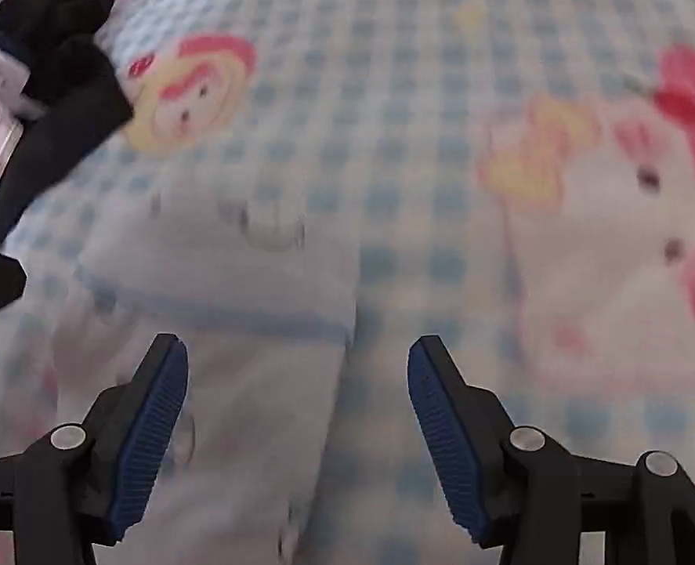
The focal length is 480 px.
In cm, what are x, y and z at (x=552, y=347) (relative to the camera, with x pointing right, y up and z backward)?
(7.6, -2.5, -16.7)

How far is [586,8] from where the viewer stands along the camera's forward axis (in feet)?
0.788

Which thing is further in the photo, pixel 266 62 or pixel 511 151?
pixel 266 62

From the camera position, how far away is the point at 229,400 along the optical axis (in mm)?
175

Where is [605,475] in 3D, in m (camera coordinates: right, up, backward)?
(0.048, -0.037, -0.075)

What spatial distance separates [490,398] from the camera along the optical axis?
0.305 ft

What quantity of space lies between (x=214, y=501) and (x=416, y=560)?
0.246 feet

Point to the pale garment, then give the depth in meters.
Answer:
(217, 416), 0.174 meters

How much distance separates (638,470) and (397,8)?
30.8 centimetres

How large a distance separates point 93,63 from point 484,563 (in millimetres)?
477

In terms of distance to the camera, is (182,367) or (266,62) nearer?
(182,367)

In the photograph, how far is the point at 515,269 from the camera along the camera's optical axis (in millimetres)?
185

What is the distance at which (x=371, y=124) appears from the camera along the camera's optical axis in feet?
0.798

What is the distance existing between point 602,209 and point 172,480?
0.205m

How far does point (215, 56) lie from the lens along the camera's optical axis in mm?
320

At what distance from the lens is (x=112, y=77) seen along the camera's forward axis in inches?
13.58

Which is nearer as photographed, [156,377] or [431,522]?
[156,377]

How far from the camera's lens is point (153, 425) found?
8.7 centimetres
